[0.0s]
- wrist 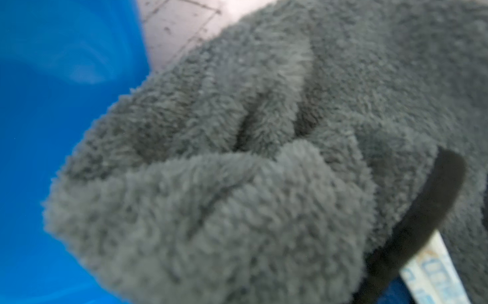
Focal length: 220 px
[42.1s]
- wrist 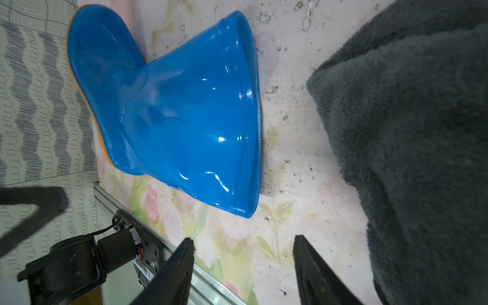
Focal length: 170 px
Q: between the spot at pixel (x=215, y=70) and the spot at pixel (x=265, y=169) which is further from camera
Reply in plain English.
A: The spot at pixel (x=265, y=169), it's more distant.
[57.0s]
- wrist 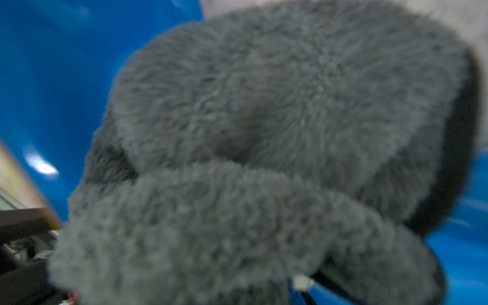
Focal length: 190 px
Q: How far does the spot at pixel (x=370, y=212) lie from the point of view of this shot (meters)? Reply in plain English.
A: It's roughly 0.068 m from the lens.
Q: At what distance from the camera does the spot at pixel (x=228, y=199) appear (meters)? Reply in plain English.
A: Depth: 0.064 m.
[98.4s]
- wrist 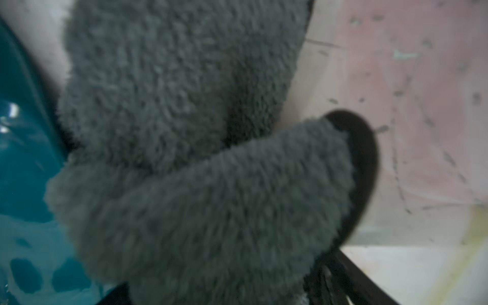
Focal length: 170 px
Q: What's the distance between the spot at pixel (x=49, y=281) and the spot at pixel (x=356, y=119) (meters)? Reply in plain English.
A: I get 0.187 m.
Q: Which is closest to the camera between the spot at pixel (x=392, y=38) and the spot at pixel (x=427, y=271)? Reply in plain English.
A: The spot at pixel (x=392, y=38) is closest.
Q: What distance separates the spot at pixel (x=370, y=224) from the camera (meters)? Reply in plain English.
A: The depth is 0.095 m.
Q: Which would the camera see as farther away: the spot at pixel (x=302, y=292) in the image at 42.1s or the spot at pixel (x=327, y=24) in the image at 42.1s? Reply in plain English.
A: The spot at pixel (x=327, y=24) in the image at 42.1s is further away.
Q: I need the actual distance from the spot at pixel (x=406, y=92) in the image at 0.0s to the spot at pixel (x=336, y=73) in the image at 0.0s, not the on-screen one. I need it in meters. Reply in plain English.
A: roughly 0.025 m
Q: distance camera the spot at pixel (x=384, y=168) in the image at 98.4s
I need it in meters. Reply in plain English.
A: I'd say 0.080 m.
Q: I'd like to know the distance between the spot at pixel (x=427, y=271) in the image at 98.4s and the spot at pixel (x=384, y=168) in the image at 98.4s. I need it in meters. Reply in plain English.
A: About 0.084 m.
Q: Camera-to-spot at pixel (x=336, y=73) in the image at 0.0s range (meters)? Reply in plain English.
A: Around 0.077 m.
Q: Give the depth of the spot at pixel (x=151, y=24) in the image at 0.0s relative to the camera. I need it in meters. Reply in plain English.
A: Around 0.088 m.
